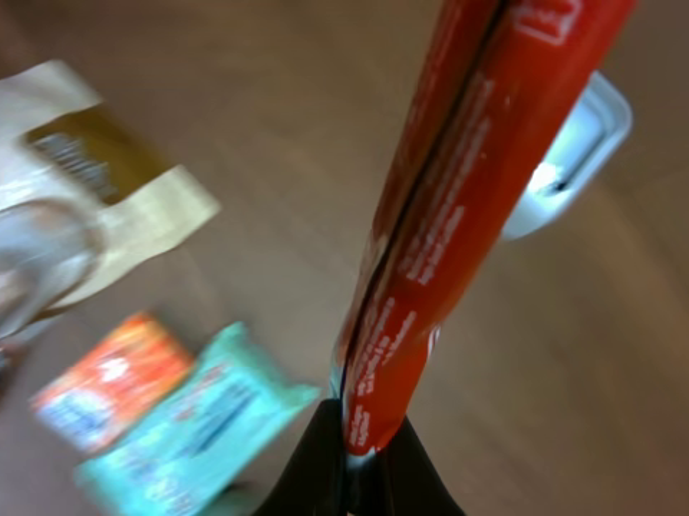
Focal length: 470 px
<question>Distance of the spot at x=277, y=436 relative to the scanner located at x=576, y=151 (centimetres)?</question>
<answer>My estimate is 31.2 centimetres.</answer>
<question>Is the scanner located at x=576, y=151 nearer the camera than the spot at x=195, y=400, or is it the reverse?</question>
<answer>Should be the spot at x=195, y=400.</answer>
<question>What distance separates the spot at x=30, y=251 from the camera (centimetres)?</question>
<answer>It's 29.9 centimetres away.</answer>
<question>The long red stick packet located at x=465, y=187: more than 9 centimetres from the lens or not?</question>
<answer>nope</answer>
